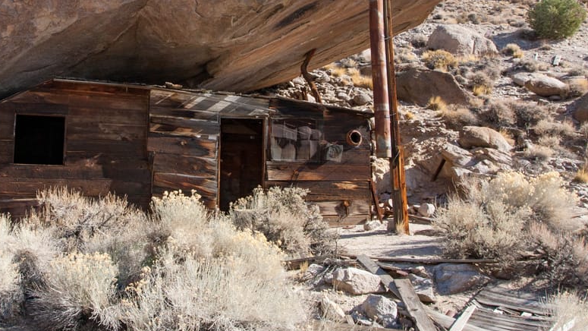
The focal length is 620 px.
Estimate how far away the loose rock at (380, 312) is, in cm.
583.6
